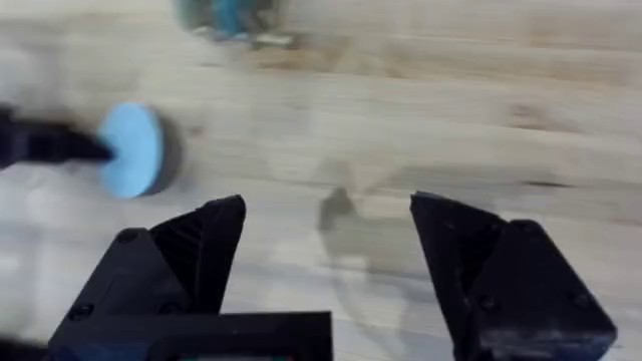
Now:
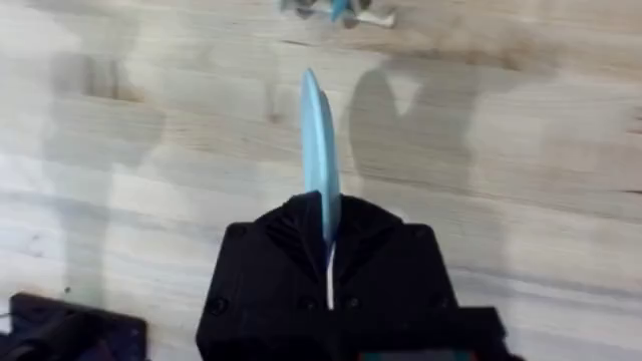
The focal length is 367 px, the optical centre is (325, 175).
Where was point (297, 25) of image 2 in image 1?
[212, 50]
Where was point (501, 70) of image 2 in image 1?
[387, 79]
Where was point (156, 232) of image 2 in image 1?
[72, 250]
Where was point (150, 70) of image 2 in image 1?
[83, 94]
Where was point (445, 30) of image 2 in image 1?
[337, 48]
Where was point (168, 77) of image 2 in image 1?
[97, 100]
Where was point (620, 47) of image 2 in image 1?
[484, 55]
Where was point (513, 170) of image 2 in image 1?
[409, 169]
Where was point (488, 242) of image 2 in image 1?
[395, 242]
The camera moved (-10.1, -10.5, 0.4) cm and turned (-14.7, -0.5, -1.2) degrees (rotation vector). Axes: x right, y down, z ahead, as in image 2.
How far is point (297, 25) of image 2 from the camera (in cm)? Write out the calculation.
In image 1: (212, 50)
Lens distortion: small
Corrected for the turn = (212, 50) rotated by (14.7, 0.5, 1.2) degrees = (204, -70)
Disparity in y = -70 - 25 = -95 px
Pixels from centre = -70 - 175 = -245 px
Depth = (focal length × move down - pixels from centre × move ahead) / disparity = (367 × (-10.5) - (-245) × 0.4) / (-95) = (-3853.5 - (-98)) / (-95) = -3755.5 / (-95) = 39.5 cm
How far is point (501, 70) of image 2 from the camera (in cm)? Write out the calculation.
In image 1: (387, 79)
Lens distortion: small
Corrected for the turn = (387, 79) rotated by (14.7, 0.5, 1.2) degrees = (401, -30)
Disparity in x = 401 - 501 = -100 px
Pixels from centre = 401 - 325 = 76 px
Depth = (focal length × move right - pixels from centre × move ahead) / disparity = (367 × (-10.1) - 76 × 0.4) / (-100) = (-3706.7 - 30.4) / (-100) = -3737.1 / (-100) = 37.4 cm
